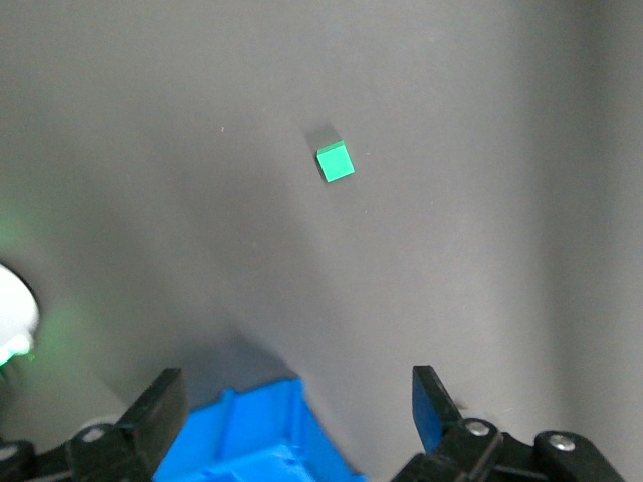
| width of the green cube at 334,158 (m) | 0.04 |
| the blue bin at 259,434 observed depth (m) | 0.55 |
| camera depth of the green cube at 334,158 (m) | 0.46 |
